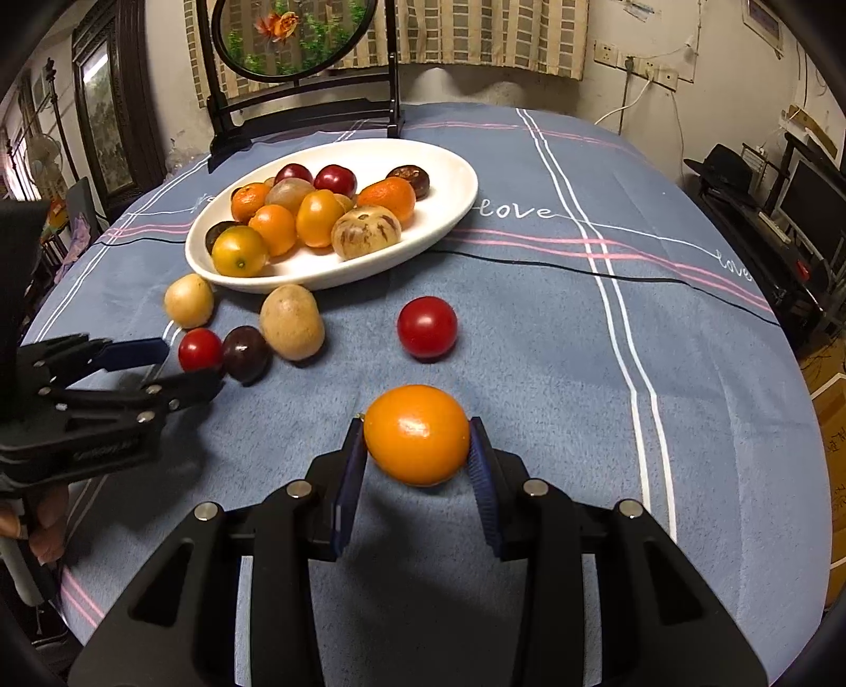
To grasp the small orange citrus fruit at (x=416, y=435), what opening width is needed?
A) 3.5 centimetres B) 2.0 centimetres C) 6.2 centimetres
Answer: A
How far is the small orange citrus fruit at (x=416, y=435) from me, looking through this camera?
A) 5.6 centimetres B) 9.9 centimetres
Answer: B
